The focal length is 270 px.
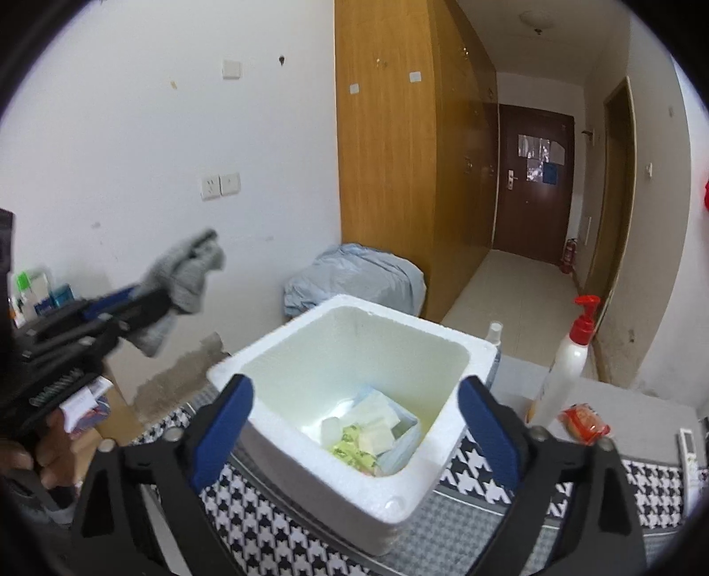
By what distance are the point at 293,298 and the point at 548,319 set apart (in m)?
1.954

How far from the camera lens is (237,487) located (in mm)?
236

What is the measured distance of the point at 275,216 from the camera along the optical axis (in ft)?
3.891

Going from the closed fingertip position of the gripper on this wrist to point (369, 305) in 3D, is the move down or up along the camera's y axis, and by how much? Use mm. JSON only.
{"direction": "up", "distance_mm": 32}

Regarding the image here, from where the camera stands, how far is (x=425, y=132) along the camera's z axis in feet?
3.506

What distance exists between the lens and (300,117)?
1093 mm

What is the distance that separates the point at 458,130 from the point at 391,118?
48.2cm

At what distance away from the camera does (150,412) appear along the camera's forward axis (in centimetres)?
85.0

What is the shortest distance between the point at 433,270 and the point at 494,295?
1104mm

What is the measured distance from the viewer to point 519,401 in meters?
0.330

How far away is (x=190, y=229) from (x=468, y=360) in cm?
102.6

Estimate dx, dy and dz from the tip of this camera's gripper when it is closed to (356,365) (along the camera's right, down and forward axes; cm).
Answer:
(0.1, 3.6, 17.5)

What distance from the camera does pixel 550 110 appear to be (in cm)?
203.4

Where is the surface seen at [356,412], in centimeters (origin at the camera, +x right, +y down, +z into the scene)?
(0.2, 11.9, 27.7)

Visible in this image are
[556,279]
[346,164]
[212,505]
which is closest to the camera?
[212,505]

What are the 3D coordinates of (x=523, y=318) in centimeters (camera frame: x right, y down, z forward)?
(132.3, 13.5, 183.3)

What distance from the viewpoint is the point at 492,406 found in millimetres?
79

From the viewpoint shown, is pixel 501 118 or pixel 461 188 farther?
pixel 501 118

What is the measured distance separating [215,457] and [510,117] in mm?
3887

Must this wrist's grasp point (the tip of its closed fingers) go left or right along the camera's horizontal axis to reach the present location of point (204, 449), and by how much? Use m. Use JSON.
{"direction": "left", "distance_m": 0.045}

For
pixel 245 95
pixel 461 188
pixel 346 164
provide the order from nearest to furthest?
pixel 245 95, pixel 346 164, pixel 461 188

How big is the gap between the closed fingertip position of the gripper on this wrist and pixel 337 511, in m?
0.098

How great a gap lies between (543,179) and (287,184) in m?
3.141

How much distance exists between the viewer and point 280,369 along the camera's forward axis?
0.758ft

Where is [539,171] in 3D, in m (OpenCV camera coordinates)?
(2.299, -1.615, 2.511)

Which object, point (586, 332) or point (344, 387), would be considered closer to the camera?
point (586, 332)

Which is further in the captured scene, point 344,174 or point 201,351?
point 344,174
